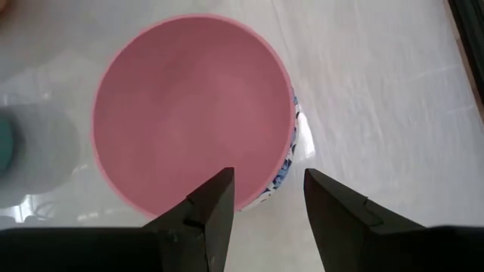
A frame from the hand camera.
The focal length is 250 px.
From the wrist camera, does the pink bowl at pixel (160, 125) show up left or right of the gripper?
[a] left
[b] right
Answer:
a
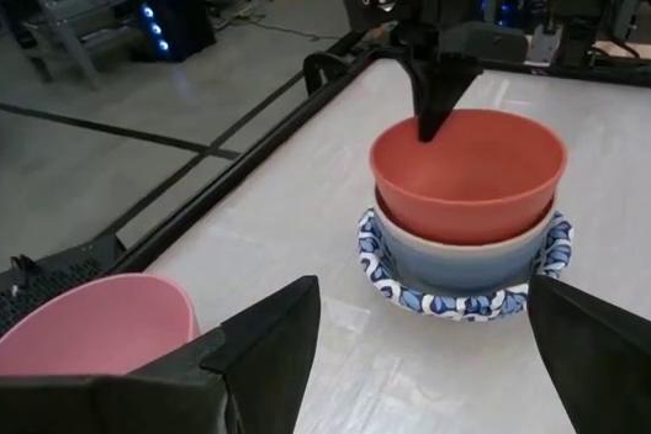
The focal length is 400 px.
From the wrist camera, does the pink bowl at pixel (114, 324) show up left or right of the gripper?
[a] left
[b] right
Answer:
a
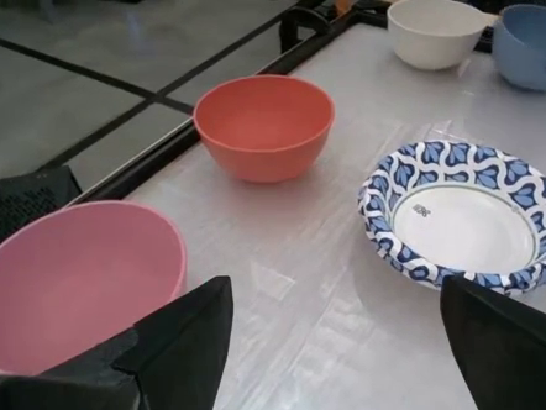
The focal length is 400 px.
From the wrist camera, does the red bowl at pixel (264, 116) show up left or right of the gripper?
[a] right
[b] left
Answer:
b
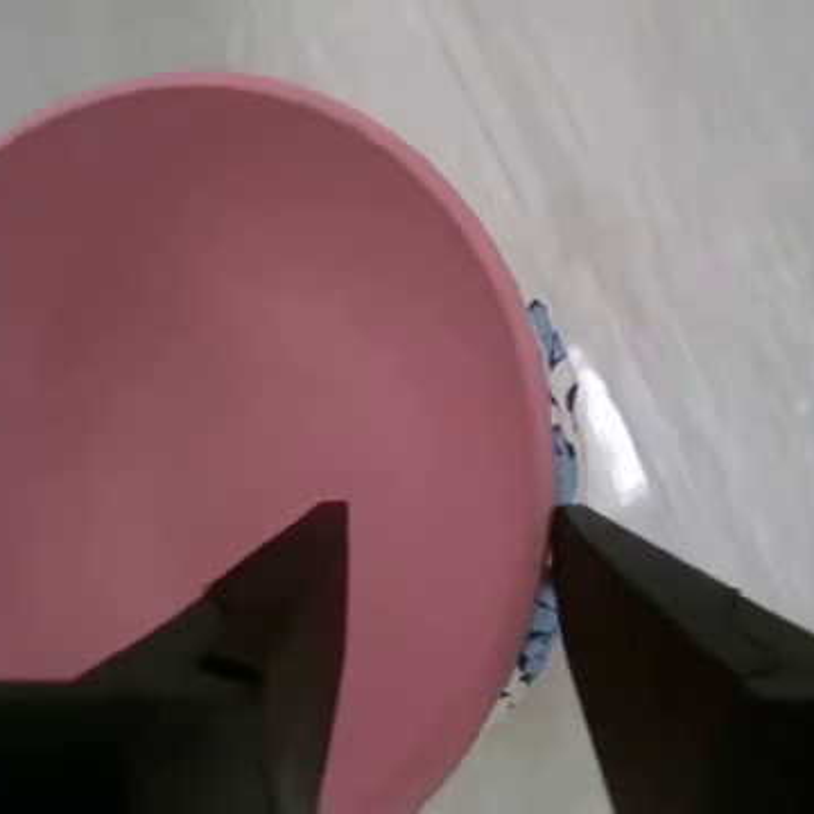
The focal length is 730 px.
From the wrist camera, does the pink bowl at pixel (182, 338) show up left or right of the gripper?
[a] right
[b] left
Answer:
b
